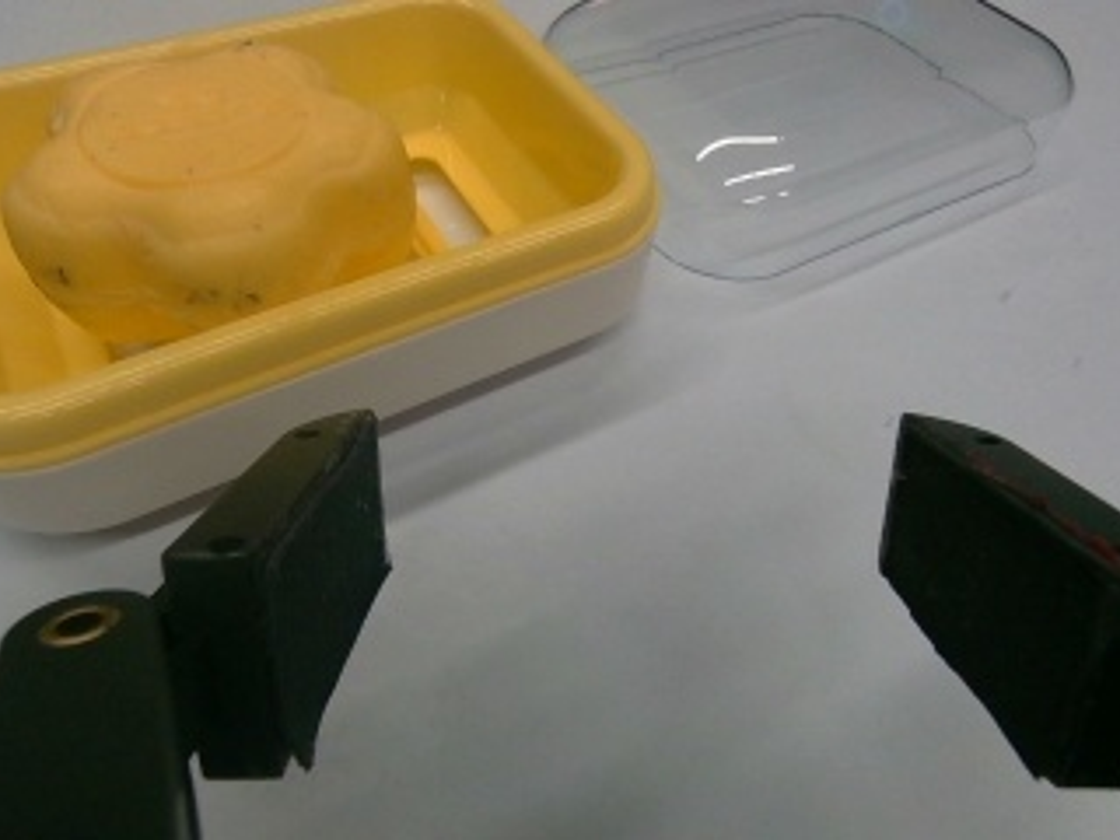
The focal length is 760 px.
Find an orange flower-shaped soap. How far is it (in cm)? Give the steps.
Position in the image: (211, 187)
Endpoints: (16, 248), (391, 123)
Size in pixels = sqrt((391 - 16)^2 + (248 - 123)^2) = 395 px
True size: about 6.2 cm
Depth = focal length * true size / size in pixels = 760 * 6.2 / 395 = 11.9 cm
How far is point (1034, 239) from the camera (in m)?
0.193
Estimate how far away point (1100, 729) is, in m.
0.068
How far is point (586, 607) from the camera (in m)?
0.128
